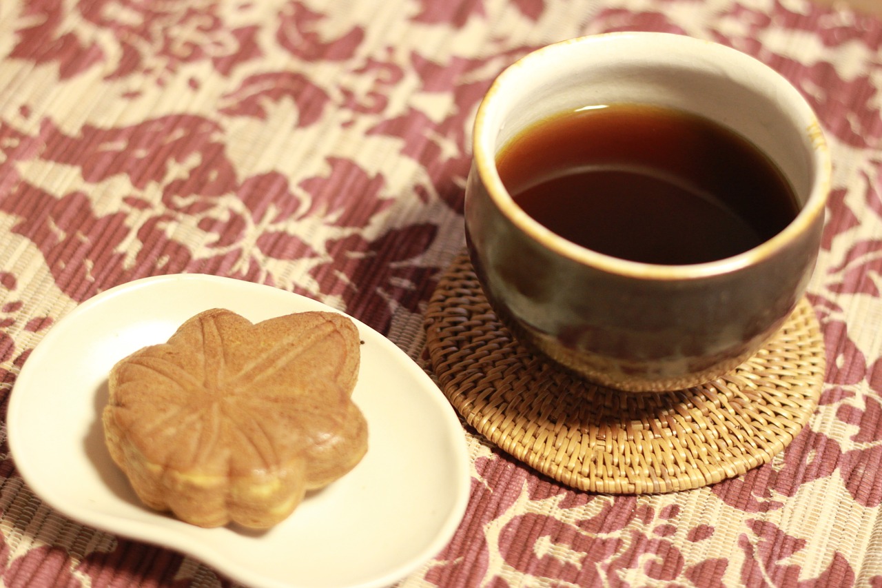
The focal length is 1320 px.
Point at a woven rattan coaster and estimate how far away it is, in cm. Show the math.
Position in the image: (613, 417)
Endpoints: (437, 374), (800, 427)
Span in the image = sqrt((800 - 437)**2 + (427 - 374)**2) = 367 px
Physical span ~ 10.0 cm
Distance = focal length * physical span / span in the image = 1320 * 10.0 / 367 = 36.0 cm
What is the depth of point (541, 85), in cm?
34.5
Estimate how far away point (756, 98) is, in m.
0.341
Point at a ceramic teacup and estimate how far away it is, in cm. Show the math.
Position in the image: (629, 292)
Endpoints: (621, 387), (668, 35)
Span in the image = sqrt((668 - 621)**2 + (387 - 35)**2) = 355 px
Physical span ~ 8.6 cm
Distance = focal length * physical span / span in the image = 1320 * 8.6 / 355 = 32.0 cm
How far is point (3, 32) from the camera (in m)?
0.461
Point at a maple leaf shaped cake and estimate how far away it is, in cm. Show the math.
Position in the image: (237, 415)
Endpoints: (110, 452), (356, 378)
Span in the image = sqrt((356 - 110)**2 + (452 - 378)**2) = 257 px
Physical span ~ 6.2 cm
Distance = focal length * physical span / span in the image = 1320 * 6.2 / 257 = 31.8 cm
